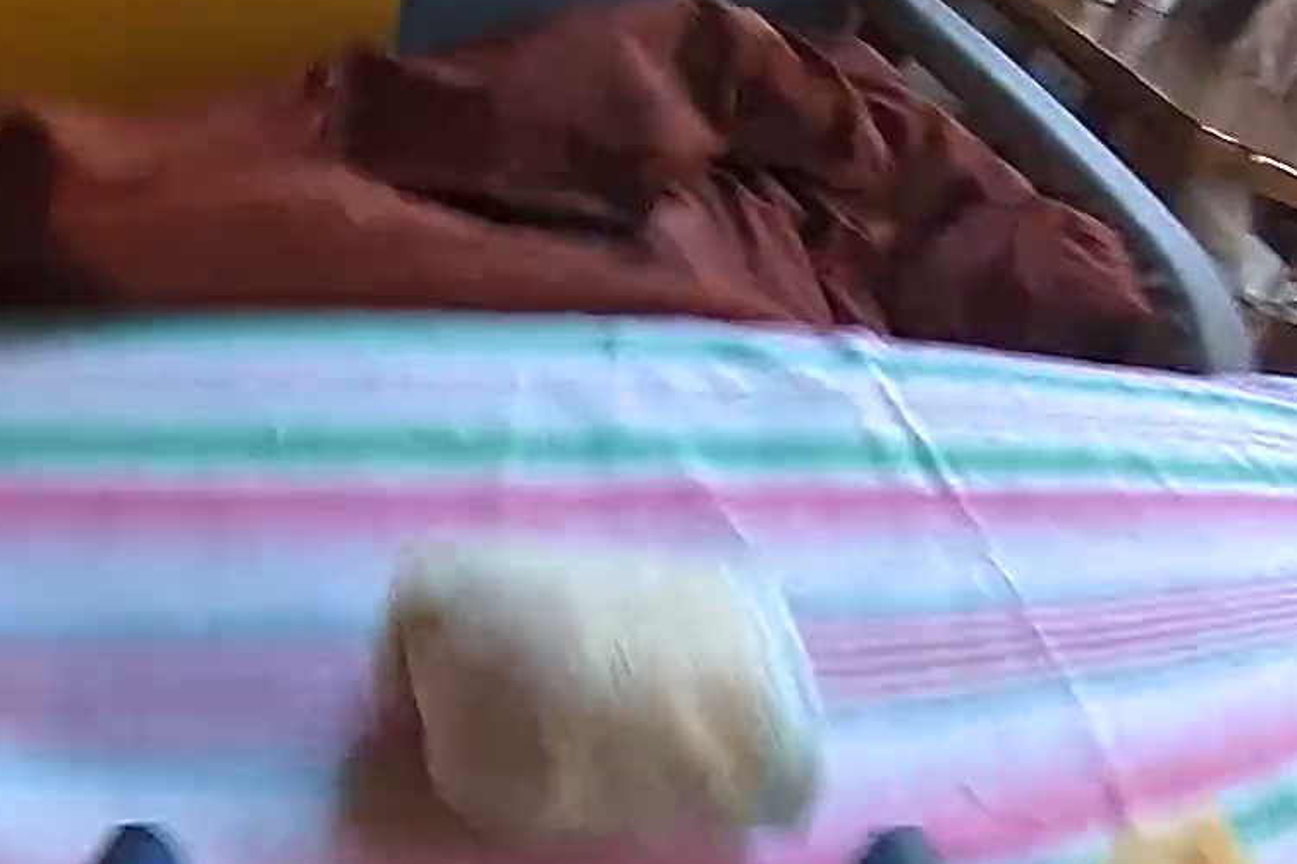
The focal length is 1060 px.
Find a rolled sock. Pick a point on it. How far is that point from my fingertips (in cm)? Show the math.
Where the fingertips would meet: pixel (510, 823), depth ~ 13.1 cm
Rolled sock: pixel (600, 715), depth ~ 16.9 cm
Forward = object depth - fingertip depth = 16.9 - 13.1 = 3.8 cm
Right of the fingertips ~ 1.4 cm
Down from the fingertips ~ -0.8 cm
Straight-line distance = sqrt(forward**2 + right**2 + down**2) = sqrt(3.8**2 + 1.4**2 + (-0.8)**2) = 4.1 cm
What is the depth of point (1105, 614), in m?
0.277
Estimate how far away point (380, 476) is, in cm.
23.9
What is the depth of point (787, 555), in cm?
25.7
